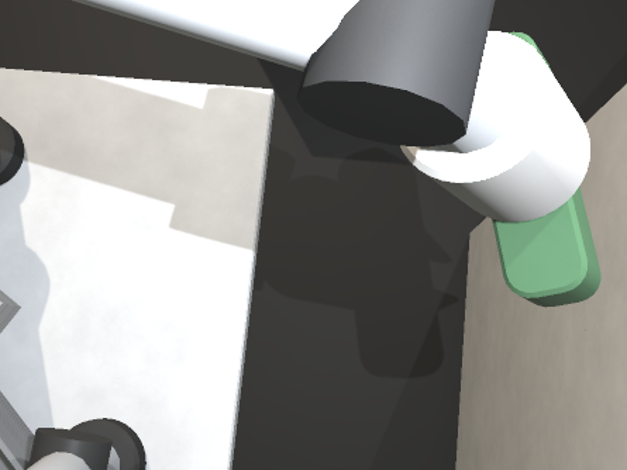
**Question:** Camera-to-pixel (507, 197) range? Roughly is fine.
**Answer:** Approx. 14in.

**Question:** In the actual world, pixel (481, 109) is how far from pixel (92, 20)? Roughly is fine.
**Answer:** Approx. 57in.

**Question:** Please tell me the depth of pixel (413, 14) as seen from the camera. Roughly is fine.
**Answer:** Approx. 9in.

**Question:** Is pixel (386, 11) at less than 4in from the camera?
**Answer:** Nope.

